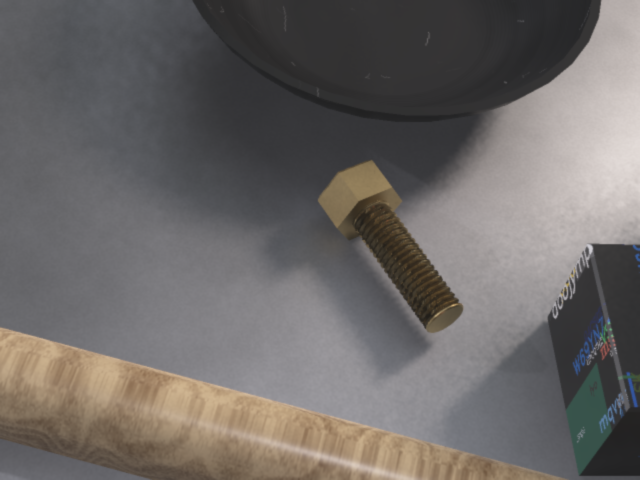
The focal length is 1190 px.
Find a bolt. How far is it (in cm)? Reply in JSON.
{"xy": [389, 242], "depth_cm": 31.9}
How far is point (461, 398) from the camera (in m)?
0.31
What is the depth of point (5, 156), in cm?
33.6
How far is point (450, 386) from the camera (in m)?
0.31
